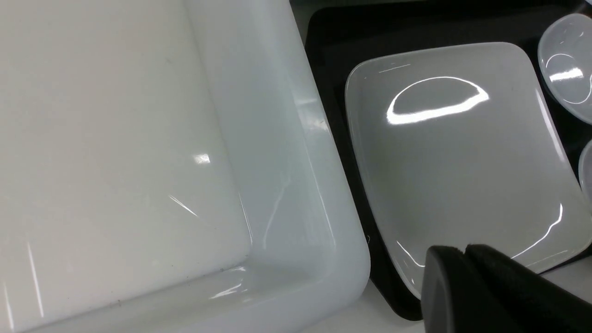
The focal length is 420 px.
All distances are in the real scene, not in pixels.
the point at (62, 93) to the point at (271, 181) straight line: 20 cm
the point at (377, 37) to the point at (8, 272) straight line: 39 cm
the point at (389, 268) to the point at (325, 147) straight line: 18 cm
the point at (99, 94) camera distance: 35 cm
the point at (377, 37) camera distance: 44 cm
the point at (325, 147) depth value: 24 cm
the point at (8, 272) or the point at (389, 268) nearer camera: The point at (8, 272)
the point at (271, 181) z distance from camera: 29 cm
